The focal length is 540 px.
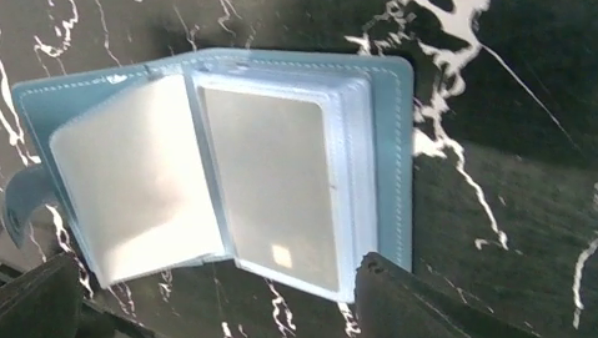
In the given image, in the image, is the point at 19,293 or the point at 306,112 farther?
the point at 306,112

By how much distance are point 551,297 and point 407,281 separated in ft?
0.339

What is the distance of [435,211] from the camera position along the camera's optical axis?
0.202 meters

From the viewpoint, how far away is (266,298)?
27.9 centimetres

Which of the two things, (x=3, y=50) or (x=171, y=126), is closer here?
(x=171, y=126)

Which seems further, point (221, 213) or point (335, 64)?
point (221, 213)

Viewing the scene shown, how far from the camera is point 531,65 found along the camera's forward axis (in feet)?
0.530

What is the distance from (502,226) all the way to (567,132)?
41 mm

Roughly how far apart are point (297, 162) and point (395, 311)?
0.294 feet

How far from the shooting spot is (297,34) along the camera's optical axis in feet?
0.616

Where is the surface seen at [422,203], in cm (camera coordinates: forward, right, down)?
(20.3, 4.4, 1.3)

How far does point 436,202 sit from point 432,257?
26mm

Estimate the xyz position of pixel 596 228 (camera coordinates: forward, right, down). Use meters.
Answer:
(0.179, 0.091, 0.019)

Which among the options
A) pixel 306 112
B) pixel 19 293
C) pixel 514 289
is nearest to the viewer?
pixel 19 293

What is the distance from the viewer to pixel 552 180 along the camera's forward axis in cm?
17.7

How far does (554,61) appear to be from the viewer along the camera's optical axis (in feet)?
0.520

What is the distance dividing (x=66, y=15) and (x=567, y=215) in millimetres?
211

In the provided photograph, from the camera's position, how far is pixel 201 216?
0.237m

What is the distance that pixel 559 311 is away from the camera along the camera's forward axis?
202 mm

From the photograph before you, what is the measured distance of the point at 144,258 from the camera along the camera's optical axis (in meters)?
0.244

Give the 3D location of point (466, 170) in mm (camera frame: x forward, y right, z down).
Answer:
(188, 54, 1)

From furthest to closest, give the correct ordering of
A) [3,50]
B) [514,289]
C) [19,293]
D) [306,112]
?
[3,50], [514,289], [306,112], [19,293]
